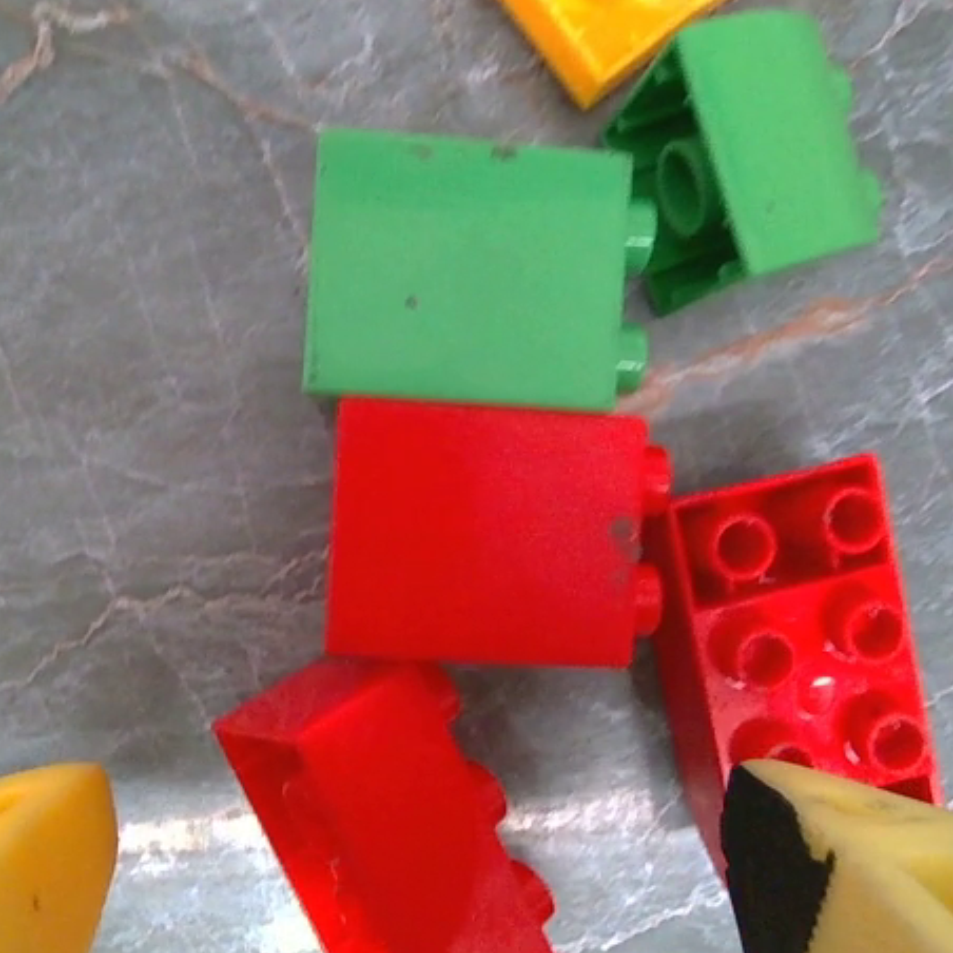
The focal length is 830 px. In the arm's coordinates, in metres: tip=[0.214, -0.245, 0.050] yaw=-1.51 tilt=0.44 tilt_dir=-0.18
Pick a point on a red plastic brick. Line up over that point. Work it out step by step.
Red plastic brick: pixel (378, 817)
Spot straight below the gripper: (396, 772)
Error right in the image ≈ -0.002 m
Error up in the image ≈ -0.006 m
Image right, in the arm's axes = (cos(yaw), sin(yaw)) = (cos(-1.51), sin(-1.51)) = (0.061, -0.998)
Image up, in the arm's axes = (-sin(yaw), cos(yaw)) = (0.998, 0.061)
Move = error right * image right + error up * image up = -0.002 * (0.061, -0.998) + (-0.006) * (0.998, 0.061) = (-0.006, 0.002) m
New position = tip + move = (0.214, -0.245) + (-0.006, 0.002) = (0.208, -0.243) m
Distance to move = sqrt((-0.006)^2 + 0.002^2) = 0.006 m
Lined up already (within 0.02 m)? 0.006 < 0.02, so yes
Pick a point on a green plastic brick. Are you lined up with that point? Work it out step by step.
Green plastic brick: pixel (473, 262)
Spot straight below the gripper: (396, 772)
Error right in the image ≈ 0.010 m
Error up in the image ≈ 0.063 m
Image right, in the arm's axes = (cos(yaw), sin(yaw)) = (cos(-1.51), sin(-1.51)) = (0.061, -0.998)
Image up, in the arm's axes = (-sin(yaw), cos(yaw)) = (0.998, 0.061)
Move = error right * image right + error up * image up = 0.010 * (0.061, -0.998) + 0.063 * (0.998, 0.061) = (0.063, -0.006) m
New position = tip + move = (0.214, -0.245) + (0.063, -0.006) = (0.277, -0.251) m
Distance to move = sqrt(0.063^2 + (-0.006)^2) = 0.063 m
Lined up (within 0.02 m)? 0.063 >= 0.02, so no
